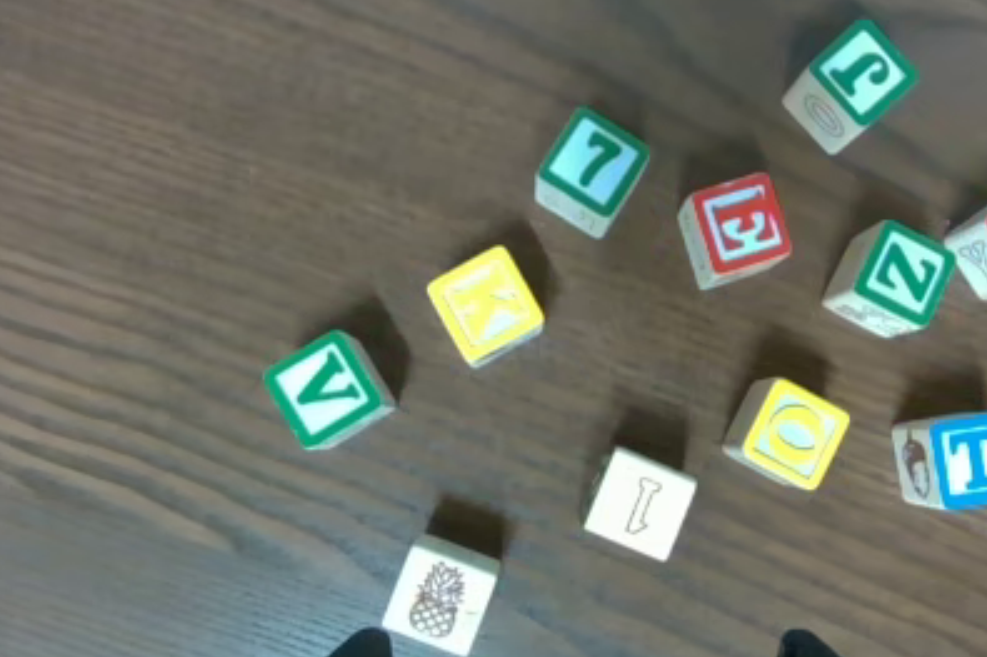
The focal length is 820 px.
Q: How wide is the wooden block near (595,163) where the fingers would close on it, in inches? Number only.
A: 1.2
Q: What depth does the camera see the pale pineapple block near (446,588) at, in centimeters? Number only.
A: 26.7
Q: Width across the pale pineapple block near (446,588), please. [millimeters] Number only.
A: 29
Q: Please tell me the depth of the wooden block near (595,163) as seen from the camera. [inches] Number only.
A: 10.9
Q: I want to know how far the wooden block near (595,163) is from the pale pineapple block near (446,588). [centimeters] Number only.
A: 15.1
